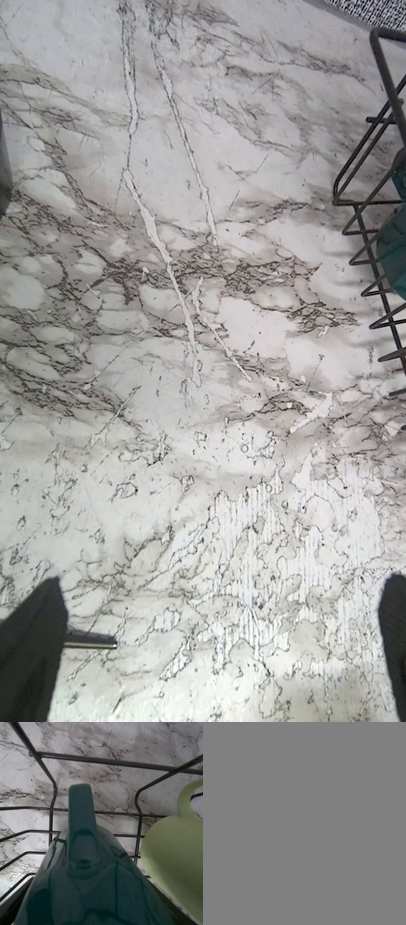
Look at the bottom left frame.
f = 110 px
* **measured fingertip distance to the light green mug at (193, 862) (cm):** 8.2
